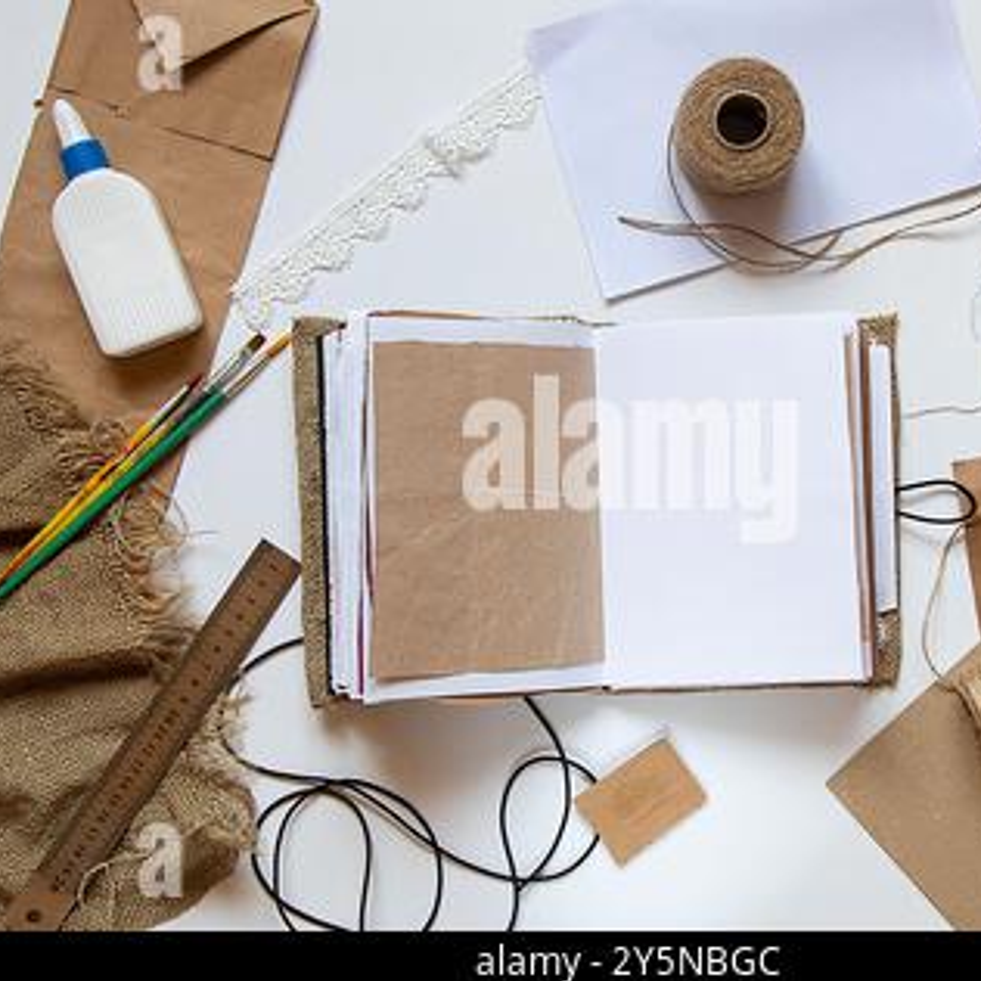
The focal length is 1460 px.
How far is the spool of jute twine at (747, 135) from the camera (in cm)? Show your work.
Edges: (738, 57), (738, 197)
True size ≈ 9.6 cm
Size in pixels = 197 − 57 = 140 px
Distance from the camera = focal length × true size ÷ size in pixels = 1460 × 9.6 ÷ 140 = 100.1 cm
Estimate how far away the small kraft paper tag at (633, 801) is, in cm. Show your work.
Edges: (594, 833), (689, 766)
True size ≈ 8.4 cm
Size in pixels = √((689 − 594)² + (833 − 766)²) = 116 px
Distance from the camera = focal length × true size ÷ size in pixels = 1460 × 8.4 ÷ 116 = 105.7 cm
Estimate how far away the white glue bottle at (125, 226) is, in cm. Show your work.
Edges: (59, 97), (158, 347)
True size ≈ 19.2 cm
Size in pixels = √((158 − 59)² + (347 − 97)²) = 269 px
Distance from the camera = focal length × true size ÷ size in pixels = 1460 × 19.2 ÷ 269 = 104.2 cm
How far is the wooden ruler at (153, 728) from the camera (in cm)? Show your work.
Edges: (287, 552), (28, 930)
True size ≈ 33.0 cm
Size in pixels = √((287 − 28)² + (930 − 552)²) = 458 px
Distance from the camera = focal length × true size ÷ size in pixels = 1460 × 33.0 ÷ 458 = 105.2 cm
